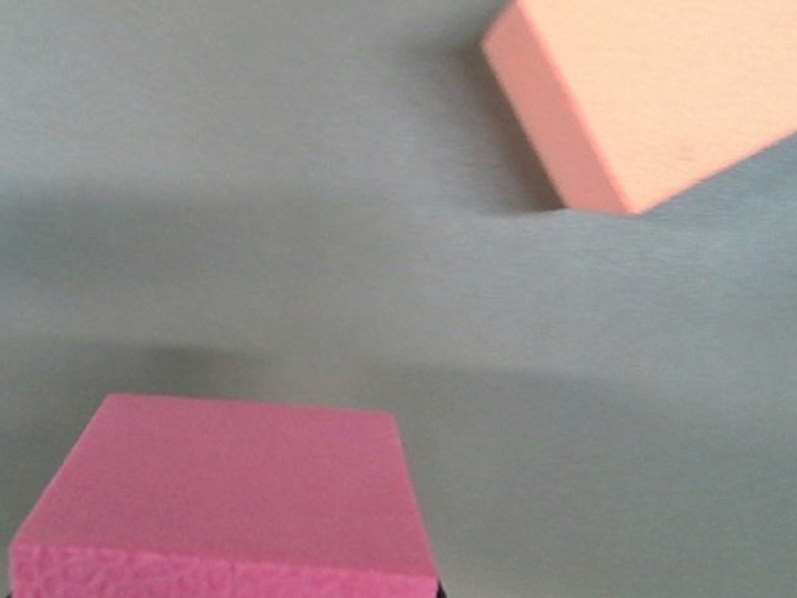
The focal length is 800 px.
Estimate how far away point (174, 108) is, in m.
0.26
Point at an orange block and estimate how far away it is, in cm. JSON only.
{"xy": [680, 48], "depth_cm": 18.3}
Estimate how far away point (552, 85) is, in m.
0.19
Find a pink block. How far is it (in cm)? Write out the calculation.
Pixel: (227, 584)
Opposite edges: (11, 575), (435, 575)
Size in the image = 435 - 11 = 424 px
Real size ~ 5.8 cm
Depth = focal length * real size / size in the image = 800 * 5.8 / 424 = 10.9 cm
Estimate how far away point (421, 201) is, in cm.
25.4
